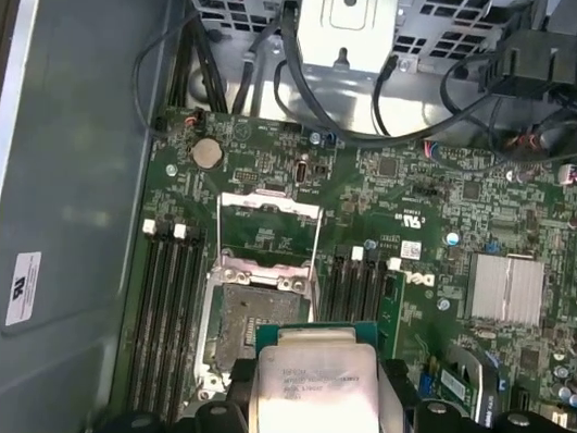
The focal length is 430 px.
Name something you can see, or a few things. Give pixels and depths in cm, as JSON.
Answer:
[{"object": "cpu", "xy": [317, 378], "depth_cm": 15.0}, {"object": "drive cage", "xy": [355, 8], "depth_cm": 21.5}]

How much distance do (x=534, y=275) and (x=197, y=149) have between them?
0.237 meters

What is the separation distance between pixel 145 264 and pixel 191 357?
0.069 m

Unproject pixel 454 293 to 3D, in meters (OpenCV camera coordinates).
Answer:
(0.111, 0.051, 0.287)

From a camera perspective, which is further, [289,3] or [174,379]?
[174,379]

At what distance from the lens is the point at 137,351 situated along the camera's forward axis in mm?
288

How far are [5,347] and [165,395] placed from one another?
5.19 inches

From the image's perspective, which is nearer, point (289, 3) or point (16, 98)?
point (16, 98)

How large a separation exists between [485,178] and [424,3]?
12.2 centimetres

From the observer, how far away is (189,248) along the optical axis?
29.0 centimetres

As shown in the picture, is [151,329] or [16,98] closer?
[16,98]

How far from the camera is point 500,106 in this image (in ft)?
0.951

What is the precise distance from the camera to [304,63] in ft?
0.707

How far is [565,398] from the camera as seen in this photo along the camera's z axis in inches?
11.04

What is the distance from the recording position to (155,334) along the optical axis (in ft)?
0.950

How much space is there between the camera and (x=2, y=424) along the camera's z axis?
0.187m

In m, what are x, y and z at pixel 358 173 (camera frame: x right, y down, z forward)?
(0.047, -0.029, 0.293)

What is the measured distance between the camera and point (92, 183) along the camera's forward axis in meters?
0.231
